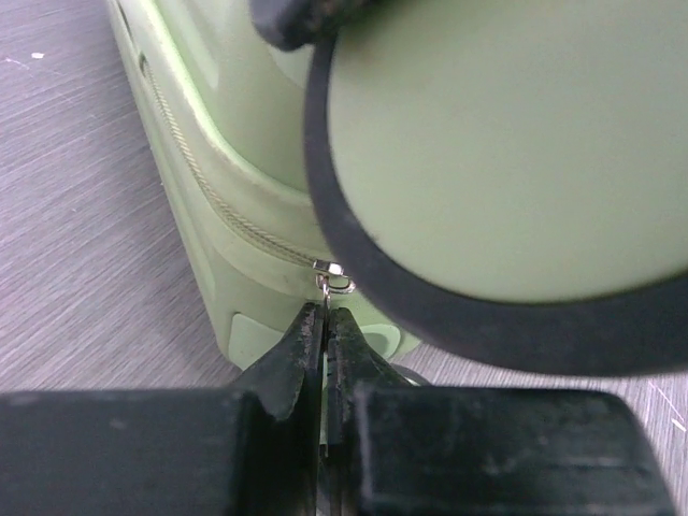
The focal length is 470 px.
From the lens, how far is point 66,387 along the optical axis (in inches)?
7.96

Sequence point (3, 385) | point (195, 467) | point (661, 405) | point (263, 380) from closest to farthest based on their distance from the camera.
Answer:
1. point (195, 467)
2. point (263, 380)
3. point (3, 385)
4. point (661, 405)

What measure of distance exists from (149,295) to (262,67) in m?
0.179

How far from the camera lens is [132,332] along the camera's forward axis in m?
0.226

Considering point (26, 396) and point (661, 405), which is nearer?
point (26, 396)

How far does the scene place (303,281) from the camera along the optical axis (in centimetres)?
13.7

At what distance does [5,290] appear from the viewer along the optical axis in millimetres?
223

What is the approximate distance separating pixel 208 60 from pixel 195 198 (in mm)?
45

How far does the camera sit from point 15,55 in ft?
1.095

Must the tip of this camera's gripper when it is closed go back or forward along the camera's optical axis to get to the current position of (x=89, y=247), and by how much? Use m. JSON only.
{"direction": "forward", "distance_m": 0.101}

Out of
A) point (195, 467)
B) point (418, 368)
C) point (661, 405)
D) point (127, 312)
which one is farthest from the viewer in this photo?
point (661, 405)

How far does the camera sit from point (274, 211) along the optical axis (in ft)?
0.382

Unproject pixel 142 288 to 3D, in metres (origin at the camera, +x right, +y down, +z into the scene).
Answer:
(-0.107, 0.016, 0.243)

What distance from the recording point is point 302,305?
0.145 m

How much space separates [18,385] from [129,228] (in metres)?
0.101

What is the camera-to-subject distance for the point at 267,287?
0.142 metres

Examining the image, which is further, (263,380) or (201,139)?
(201,139)

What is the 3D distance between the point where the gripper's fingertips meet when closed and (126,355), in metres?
0.123

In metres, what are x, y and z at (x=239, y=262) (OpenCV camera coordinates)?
(-0.031, 0.001, 0.138)

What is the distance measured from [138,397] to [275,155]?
82 millimetres

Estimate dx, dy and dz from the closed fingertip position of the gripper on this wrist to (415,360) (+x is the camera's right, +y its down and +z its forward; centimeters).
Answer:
(4.6, 3.8, 10.8)

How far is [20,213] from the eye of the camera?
0.827ft

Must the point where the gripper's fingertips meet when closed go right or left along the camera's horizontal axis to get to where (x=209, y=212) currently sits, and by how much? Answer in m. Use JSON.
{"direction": "left", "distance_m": 0.033}

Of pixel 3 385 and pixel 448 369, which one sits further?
pixel 448 369

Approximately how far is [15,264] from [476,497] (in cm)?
27.0

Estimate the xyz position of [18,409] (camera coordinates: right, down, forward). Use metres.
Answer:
(-0.023, 0.011, 0.032)

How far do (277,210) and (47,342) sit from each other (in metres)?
0.165
